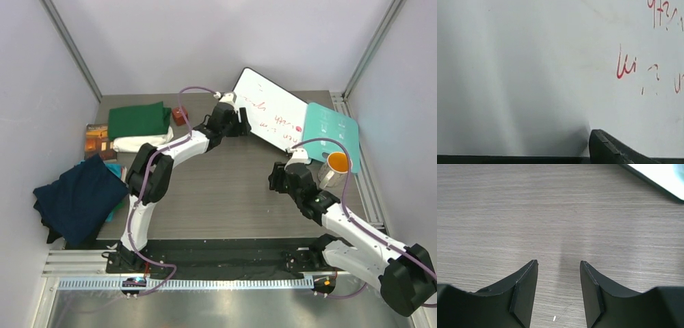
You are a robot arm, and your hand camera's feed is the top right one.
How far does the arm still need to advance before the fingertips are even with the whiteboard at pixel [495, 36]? Something like 2.3cm.
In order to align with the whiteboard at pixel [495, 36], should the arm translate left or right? Left, judging by the image.
